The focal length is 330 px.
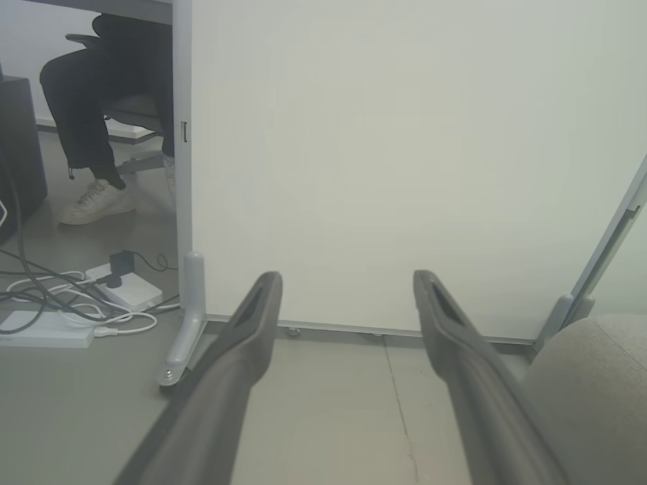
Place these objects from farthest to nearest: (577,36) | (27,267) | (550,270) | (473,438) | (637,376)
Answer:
(27,267)
(550,270)
(577,36)
(637,376)
(473,438)

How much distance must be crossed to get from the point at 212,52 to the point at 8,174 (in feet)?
3.149

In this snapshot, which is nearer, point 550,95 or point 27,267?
point 550,95

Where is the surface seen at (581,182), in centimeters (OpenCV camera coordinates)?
(55.1, -12.7, 65.3)

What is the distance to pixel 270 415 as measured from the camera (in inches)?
25.44

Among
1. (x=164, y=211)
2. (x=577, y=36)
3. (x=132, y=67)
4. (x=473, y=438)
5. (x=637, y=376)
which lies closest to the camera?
(x=473, y=438)

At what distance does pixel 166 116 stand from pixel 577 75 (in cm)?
116.1

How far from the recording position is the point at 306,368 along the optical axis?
0.761 meters

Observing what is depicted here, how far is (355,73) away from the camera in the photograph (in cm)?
54.1

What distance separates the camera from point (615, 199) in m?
0.676

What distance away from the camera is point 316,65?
534 millimetres

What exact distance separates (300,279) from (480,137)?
47.2 centimetres

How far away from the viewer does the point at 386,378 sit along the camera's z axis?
0.762 meters

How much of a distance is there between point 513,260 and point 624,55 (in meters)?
0.453

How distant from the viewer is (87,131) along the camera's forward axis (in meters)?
1.118

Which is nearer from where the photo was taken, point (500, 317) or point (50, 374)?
point (50, 374)

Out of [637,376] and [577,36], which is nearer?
[637,376]

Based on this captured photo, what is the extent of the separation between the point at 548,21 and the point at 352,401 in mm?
801

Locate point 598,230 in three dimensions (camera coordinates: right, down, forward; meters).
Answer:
(0.644, -0.027, 0.714)

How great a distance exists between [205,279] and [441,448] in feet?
1.915

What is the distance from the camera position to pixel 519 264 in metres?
0.750

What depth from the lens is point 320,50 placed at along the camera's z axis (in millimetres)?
524

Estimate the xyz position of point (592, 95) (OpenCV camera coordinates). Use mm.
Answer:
(507, -279, 565)
